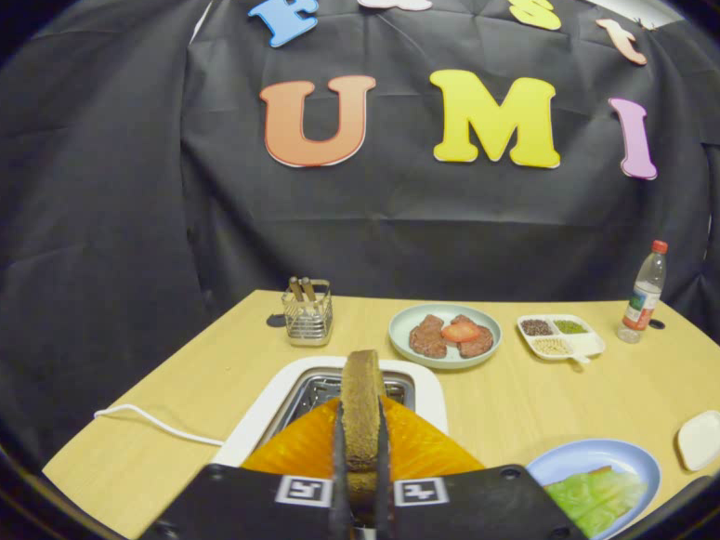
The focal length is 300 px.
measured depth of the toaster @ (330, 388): 200 millimeters
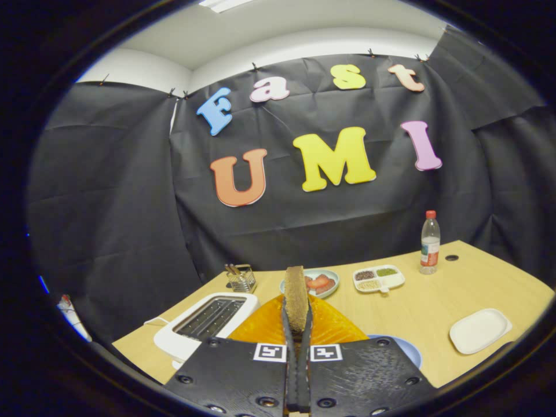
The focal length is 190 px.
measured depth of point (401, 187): 729 millimeters
